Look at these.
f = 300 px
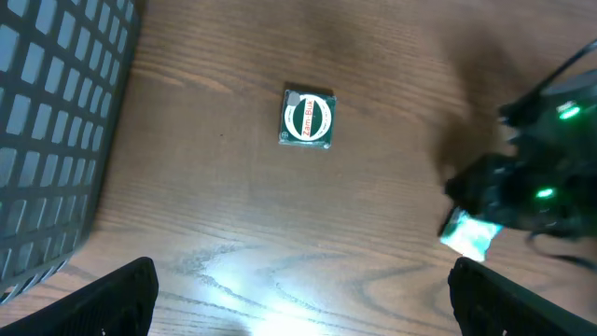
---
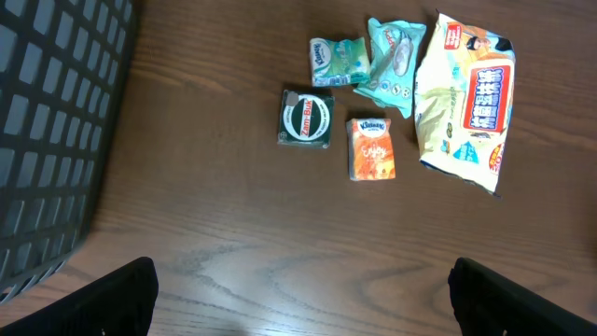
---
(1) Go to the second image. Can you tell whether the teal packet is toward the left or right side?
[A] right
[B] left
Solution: A
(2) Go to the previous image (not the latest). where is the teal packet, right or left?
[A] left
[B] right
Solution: B
